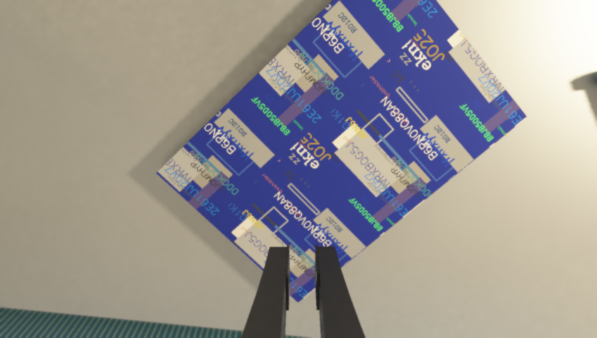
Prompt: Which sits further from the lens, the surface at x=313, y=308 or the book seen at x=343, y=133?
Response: the surface at x=313, y=308

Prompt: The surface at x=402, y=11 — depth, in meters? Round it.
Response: 0.26 m

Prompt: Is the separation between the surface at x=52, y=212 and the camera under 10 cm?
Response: no

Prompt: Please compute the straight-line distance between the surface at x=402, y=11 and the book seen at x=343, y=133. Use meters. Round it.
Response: 0.08 m

